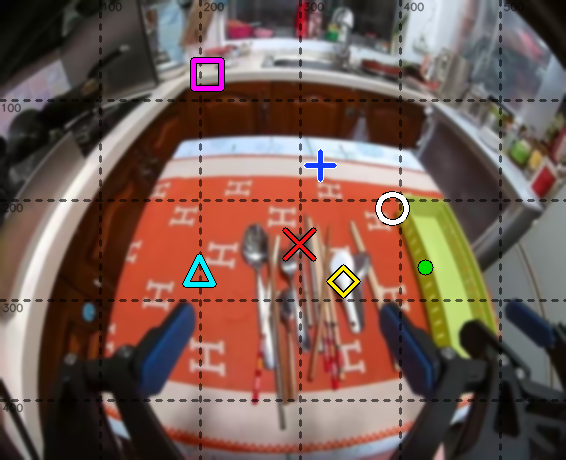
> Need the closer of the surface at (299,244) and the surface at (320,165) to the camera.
surface at (299,244)
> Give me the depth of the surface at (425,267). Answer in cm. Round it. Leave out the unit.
30
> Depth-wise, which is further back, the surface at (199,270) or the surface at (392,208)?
surface at (392,208)
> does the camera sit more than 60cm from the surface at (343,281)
No
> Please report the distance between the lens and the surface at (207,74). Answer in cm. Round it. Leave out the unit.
72
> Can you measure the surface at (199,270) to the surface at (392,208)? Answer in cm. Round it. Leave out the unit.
37
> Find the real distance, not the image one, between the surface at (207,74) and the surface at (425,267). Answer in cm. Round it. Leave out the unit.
96
